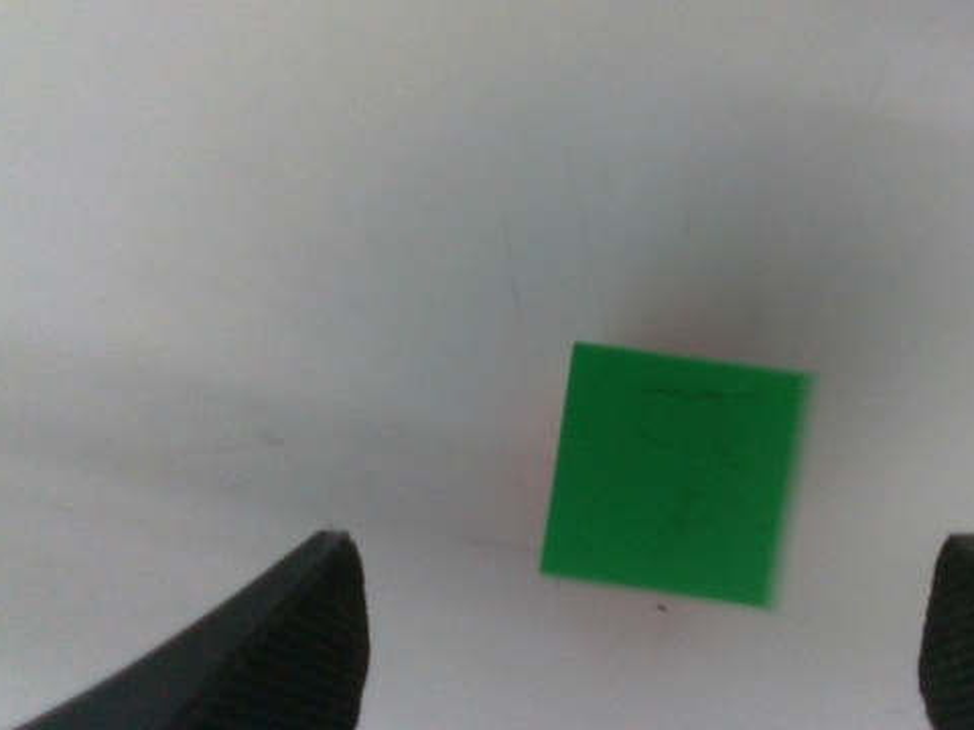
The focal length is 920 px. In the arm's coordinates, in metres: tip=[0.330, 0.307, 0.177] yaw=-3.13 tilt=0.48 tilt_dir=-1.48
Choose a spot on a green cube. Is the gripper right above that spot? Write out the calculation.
Green cube: pixel (674, 471)
Spot straight below the gripper: (639, 560)
Error right in the image ≈ 0.007 m
Error up in the image ≈ 0.018 m
Image right, in the arm's axes = (cos(yaw), sin(yaw)) = (cos(-3.13), sin(-3.13)) = (-1.000, -0.012)
Image up, in the arm's axes = (-sin(yaw), cos(yaw)) = (0.012, -1.000)
Move = error right × image right + error up × image up = 0.007 × (-1.000, -0.012) + 0.018 × (0.012, -1.000) = (-0.007, -0.018) m
Goal = tip + move = (0.330, 0.307) + (-0.007, -0.018) = (0.323, 0.289) m
Length of the move = √((-0.007)² + (-0.018)²) = 0.019 m
Lined up (within 0.02 m)? 0.019 < 0.02, so yes
